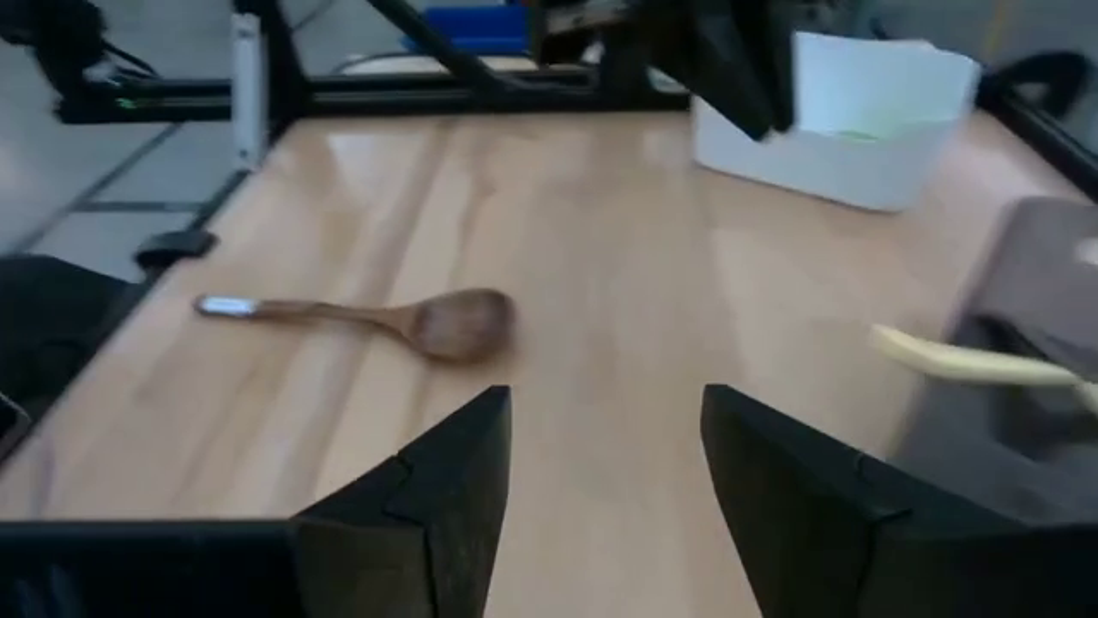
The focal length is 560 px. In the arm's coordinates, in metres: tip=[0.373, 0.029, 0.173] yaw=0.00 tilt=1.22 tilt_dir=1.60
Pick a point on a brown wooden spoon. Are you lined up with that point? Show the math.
Brown wooden spoon: pixel (455, 325)
Spot straight below the gripper: below the picture
Gap right in the picture ≈ -0.083 m
Gap up in the picture ≈ 0.186 m
Picture right, in the arm's axes = (cos(yaw), sin(yaw)) = (cos(0.00), sin(0.00)) = (1.000, 0.000)
Picture up, in the arm's axes = (-sin(yaw), cos(yaw)) = (0.000, 1.000)
Move = gap right × picture right + gap up × picture up = -0.083 × (1.000, 0.000) + 0.186 × (0.000, 1.000) = (-0.083, 0.186) m
Target = tip + move = (0.373, 0.029) + (-0.083, 0.186) = (0.290, 0.215) m
Distance to move = √((-0.083)² + 0.186²) = 0.204 m
Lined up (within 0.02 m)? 0.204 ≥ 0.02, so no
